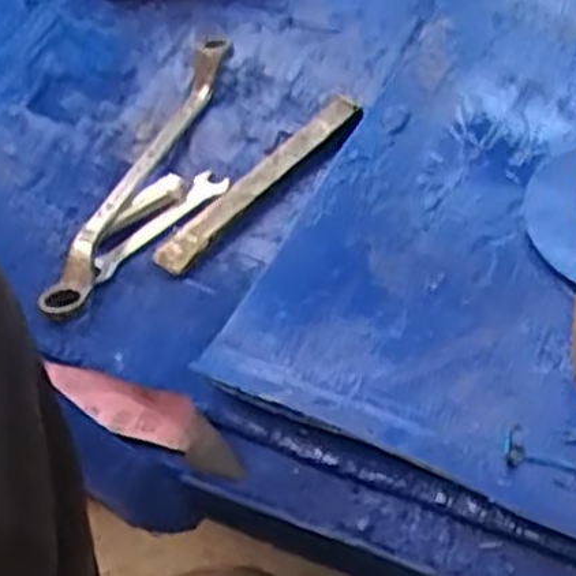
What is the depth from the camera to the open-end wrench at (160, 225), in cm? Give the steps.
Opposite edges: (95, 277), (227, 177)
True span across the view ≈ 13.5 cm
Span in pixels = √((227 − 95)² + (277 − 177)²) = 166 px
Focal length ≈ 960 px
Distance from the camera = focal length × true span / span in pixels = 960 × 13.5 / 166 = 78.1 cm
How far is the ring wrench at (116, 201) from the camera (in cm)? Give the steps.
Opposite edges: (222, 39), (50, 317)
True span across the view ≈ 27.1 cm
Span in pixels = √((222 − 50)² + (317 − 39)²) = 327 px
Distance from the camera = focal length × true span / span in pixels = 960 × 27.1 / 327 = 79.6 cm
